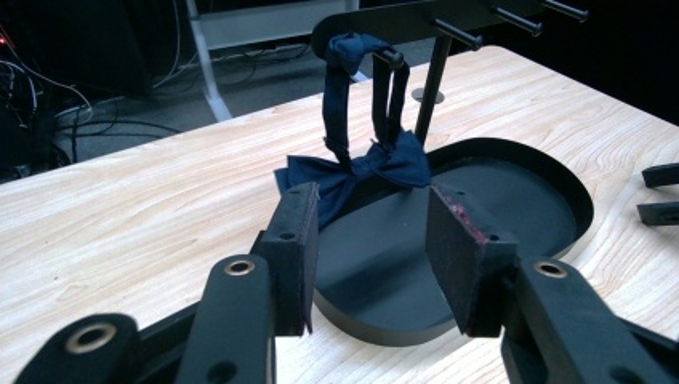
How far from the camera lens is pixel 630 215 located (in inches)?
14.23

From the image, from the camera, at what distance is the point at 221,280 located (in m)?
0.065

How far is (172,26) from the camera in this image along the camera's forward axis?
1.652 meters

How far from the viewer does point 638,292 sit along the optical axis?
29.8cm

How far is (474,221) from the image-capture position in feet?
0.265

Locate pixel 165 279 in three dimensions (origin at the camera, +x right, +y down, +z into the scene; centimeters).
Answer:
(-14.9, 7.4, 29.5)

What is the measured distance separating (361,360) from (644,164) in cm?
42.5

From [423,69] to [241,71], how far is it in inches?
60.32

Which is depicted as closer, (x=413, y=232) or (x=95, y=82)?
(x=413, y=232)

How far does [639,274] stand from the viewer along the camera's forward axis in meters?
0.311

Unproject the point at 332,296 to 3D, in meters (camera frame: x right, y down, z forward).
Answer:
(-0.006, 0.086, 0.286)

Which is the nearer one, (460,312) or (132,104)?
(460,312)

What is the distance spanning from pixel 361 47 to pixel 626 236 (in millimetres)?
338

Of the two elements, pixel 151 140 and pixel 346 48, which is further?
pixel 151 140

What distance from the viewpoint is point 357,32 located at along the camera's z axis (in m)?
0.198

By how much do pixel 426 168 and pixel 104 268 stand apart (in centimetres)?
28.8

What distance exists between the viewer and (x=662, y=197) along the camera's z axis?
1.249 ft

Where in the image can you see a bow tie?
(364, 168)
